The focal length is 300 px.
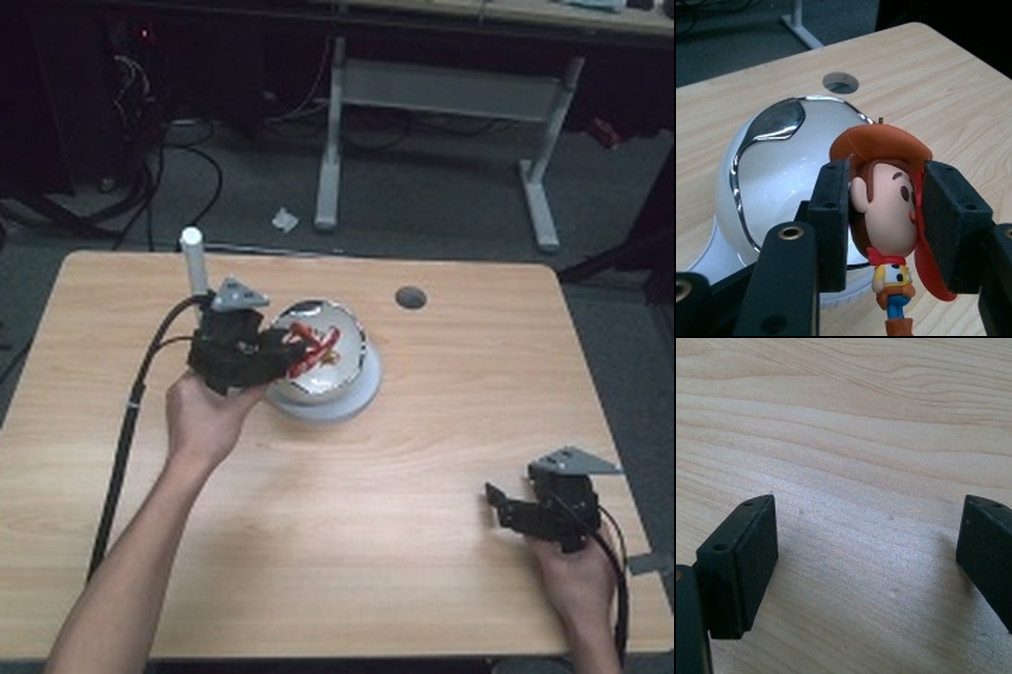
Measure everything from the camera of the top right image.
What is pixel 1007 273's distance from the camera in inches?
2.34

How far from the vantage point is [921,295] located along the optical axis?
271 mm

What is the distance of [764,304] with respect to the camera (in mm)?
51

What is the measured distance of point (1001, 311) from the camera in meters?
0.07

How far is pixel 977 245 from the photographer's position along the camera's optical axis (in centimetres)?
7.3

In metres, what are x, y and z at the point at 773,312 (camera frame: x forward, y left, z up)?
(0.050, 0.012, -0.024)

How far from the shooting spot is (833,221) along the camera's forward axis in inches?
2.99

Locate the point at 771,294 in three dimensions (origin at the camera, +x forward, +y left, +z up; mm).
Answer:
(53, 13, -22)

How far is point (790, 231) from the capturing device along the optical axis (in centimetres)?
7.2

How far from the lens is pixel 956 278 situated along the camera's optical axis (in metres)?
0.08

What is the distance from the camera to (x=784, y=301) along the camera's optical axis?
0.05m
